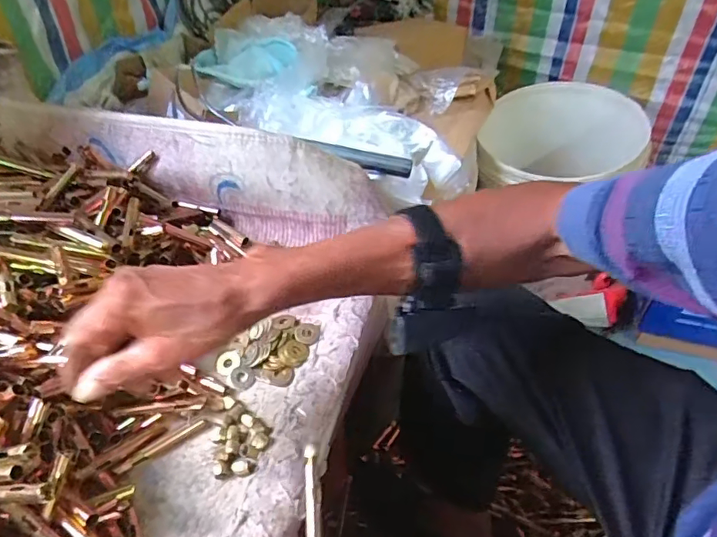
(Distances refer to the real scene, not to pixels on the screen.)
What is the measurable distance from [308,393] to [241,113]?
47.1cm

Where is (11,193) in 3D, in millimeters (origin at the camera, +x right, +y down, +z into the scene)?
(-352, -75, 507)

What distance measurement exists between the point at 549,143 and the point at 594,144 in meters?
0.104

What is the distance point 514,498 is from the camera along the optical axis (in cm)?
88.5

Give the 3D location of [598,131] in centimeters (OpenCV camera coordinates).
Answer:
(53.9, -30.6, 122.3)

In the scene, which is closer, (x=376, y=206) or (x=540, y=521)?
(x=376, y=206)

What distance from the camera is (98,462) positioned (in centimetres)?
39.3

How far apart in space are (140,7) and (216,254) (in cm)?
71.0

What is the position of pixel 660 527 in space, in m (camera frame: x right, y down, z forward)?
(0.272, 0.235, 0.459)

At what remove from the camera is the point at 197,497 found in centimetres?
40.4

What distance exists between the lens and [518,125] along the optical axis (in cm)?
120.6

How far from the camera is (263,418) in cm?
45.6

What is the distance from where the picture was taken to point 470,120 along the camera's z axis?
98.7 cm

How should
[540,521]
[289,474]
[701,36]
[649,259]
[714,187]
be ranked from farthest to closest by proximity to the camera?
[701,36], [540,521], [289,474], [649,259], [714,187]

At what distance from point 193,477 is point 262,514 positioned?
0.075m

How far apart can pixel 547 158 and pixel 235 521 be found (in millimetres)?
1129

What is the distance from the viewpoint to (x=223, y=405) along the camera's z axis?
0.463 metres

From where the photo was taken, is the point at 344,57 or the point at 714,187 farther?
the point at 344,57

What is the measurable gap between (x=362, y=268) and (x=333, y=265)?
0.071ft

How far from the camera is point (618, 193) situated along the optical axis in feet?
1.110

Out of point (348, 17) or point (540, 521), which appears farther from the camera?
point (348, 17)

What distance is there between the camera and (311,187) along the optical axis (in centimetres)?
59.4

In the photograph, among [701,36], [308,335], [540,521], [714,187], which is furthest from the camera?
[701,36]
